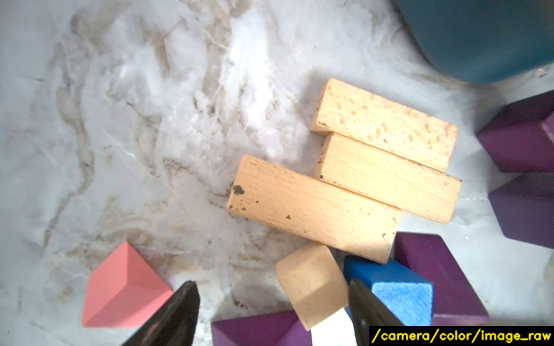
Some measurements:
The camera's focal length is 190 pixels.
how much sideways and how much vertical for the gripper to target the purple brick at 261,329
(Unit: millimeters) Left by 7 mm, then down by 22 mm.
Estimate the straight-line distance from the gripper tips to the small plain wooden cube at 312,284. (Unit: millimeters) Approx. 19 mm.
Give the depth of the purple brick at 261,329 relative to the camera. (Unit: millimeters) Approx. 100 mm.
